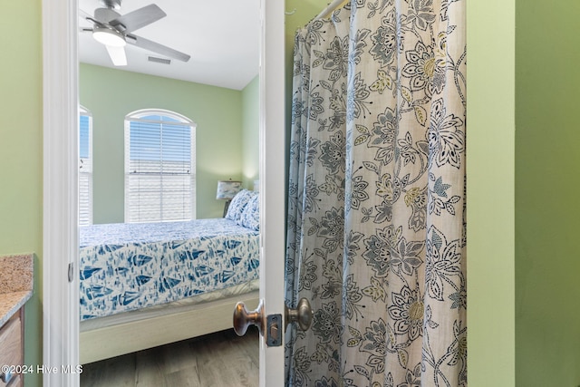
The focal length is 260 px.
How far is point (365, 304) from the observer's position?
0.90 meters

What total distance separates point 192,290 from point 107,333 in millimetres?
570

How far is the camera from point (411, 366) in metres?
0.77

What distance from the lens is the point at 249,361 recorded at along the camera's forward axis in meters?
2.01

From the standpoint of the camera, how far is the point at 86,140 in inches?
137

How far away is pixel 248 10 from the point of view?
2369 millimetres

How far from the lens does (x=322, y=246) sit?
112 cm

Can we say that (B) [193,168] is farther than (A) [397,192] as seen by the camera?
Yes

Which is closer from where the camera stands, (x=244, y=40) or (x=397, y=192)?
(x=397, y=192)

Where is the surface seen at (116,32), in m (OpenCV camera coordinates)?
(-1.44, -1.34, 2.19)

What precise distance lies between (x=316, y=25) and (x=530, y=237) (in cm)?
109

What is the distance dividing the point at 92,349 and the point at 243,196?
206 centimetres

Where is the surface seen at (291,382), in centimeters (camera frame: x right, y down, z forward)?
(1, 82, 114)

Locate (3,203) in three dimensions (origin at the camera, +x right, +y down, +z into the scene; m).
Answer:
(-0.95, 0.03, 0.87)

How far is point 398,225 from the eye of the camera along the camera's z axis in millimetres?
799

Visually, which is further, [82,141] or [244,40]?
[82,141]

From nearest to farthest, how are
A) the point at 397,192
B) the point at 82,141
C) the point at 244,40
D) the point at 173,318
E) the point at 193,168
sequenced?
the point at 397,192 → the point at 173,318 → the point at 244,40 → the point at 82,141 → the point at 193,168

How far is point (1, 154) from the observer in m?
0.87

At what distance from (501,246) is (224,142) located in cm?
427

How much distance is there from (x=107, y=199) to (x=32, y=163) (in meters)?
3.19

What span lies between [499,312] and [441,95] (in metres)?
0.51

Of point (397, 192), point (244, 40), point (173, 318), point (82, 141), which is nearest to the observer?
point (397, 192)

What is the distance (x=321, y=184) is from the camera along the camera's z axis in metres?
1.11
